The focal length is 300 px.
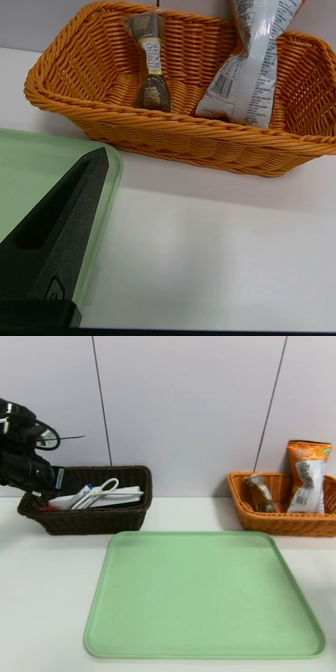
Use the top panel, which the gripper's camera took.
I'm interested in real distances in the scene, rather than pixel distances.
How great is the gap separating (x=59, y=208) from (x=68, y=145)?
0.846 feet

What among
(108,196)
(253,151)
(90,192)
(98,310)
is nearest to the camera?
(90,192)

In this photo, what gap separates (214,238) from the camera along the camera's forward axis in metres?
0.28

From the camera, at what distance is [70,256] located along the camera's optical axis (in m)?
0.09

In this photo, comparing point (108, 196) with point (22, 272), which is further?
point (108, 196)

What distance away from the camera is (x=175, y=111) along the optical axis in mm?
374

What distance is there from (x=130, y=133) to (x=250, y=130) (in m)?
0.12

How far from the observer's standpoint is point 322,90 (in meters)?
0.32

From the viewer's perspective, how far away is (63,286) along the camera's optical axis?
86 mm

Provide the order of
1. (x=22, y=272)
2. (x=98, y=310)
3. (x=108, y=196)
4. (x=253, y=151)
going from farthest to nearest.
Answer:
(x=108, y=196) > (x=253, y=151) > (x=98, y=310) > (x=22, y=272)

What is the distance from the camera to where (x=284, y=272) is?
0.26 metres

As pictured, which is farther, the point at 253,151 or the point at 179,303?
the point at 253,151

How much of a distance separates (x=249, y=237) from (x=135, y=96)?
7.83 inches

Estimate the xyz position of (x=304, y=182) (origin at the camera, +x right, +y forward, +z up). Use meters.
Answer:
(0.153, 0.329, -0.016)

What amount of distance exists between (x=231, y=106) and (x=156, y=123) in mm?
106

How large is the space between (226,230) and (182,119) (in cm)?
11.4

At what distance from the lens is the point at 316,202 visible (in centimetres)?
31.1

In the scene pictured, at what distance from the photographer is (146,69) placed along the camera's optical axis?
350 mm

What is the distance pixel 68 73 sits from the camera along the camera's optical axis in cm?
32.4

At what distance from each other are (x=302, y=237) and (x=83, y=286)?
0.665 feet

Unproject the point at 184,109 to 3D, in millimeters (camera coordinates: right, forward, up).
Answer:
(21, 376, 72)

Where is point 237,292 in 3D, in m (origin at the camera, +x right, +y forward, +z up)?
(0.058, 0.248, -0.104)
